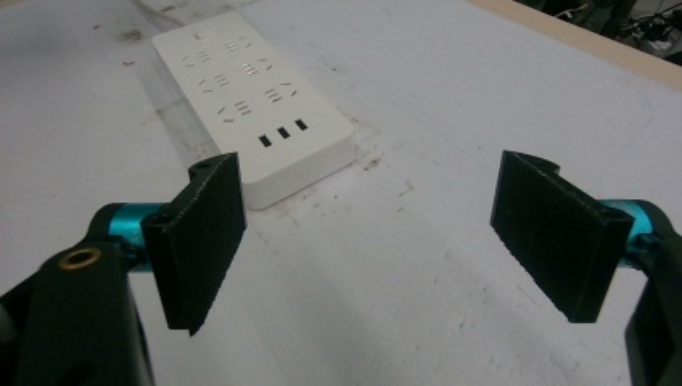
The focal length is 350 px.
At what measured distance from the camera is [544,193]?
0.289ft

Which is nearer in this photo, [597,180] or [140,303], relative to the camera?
[140,303]

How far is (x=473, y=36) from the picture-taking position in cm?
36.8

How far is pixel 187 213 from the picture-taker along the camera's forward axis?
0.08 metres

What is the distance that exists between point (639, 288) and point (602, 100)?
0.18 metres

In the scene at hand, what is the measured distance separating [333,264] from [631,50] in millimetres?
402

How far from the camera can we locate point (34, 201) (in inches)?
9.75

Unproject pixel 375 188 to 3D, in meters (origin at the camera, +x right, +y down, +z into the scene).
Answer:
(0.025, -0.003, 0.247)

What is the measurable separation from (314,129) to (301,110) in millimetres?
24

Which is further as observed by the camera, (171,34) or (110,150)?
(171,34)

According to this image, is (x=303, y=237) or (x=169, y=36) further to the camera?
(x=169, y=36)

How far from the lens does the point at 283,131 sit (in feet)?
0.80

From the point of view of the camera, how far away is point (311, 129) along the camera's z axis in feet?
0.80

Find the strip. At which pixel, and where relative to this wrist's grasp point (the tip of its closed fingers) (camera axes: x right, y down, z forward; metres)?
(253, 100), offset (-0.075, -0.076, 0.151)

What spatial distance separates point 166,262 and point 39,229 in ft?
0.76

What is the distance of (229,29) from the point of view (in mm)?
327

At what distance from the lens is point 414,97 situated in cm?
30.8

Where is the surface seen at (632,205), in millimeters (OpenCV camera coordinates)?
(69, 3, 82)
